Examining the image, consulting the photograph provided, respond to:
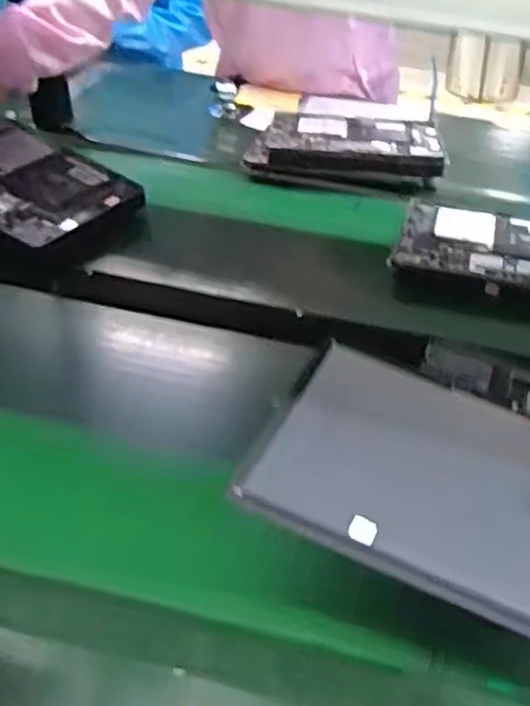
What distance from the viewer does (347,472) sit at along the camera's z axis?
466 millimetres

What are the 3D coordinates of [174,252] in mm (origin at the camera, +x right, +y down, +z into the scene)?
(-130, -160, 1143)

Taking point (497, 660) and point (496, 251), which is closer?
point (497, 660)

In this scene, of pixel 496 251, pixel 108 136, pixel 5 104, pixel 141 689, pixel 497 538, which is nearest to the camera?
pixel 497 538

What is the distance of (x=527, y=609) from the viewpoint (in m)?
0.41

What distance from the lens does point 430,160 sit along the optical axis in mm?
996

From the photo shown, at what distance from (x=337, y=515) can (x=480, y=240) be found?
1.736 ft

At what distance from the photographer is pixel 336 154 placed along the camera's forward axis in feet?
3.26

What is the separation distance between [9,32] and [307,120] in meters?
0.40

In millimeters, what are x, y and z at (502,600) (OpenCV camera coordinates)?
(137, 140, 415)

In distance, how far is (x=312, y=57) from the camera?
124.6 cm

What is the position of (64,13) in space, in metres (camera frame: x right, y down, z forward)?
(-0.257, -0.450, 0.970)

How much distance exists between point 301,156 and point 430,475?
63.8 cm

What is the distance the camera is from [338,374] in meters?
0.52

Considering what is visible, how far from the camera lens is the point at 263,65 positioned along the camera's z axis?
1256 mm

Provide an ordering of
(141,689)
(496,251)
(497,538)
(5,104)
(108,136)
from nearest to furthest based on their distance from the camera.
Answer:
(497,538) < (141,689) < (496,251) < (5,104) < (108,136)

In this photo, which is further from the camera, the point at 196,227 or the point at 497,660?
the point at 196,227

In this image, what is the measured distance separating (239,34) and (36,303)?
0.59 m

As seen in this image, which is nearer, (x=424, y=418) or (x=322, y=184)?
(x=424, y=418)

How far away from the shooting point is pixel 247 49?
1.22 metres

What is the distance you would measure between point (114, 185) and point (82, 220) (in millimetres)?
66

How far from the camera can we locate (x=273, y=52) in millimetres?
1231

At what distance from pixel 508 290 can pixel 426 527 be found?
17.22 inches
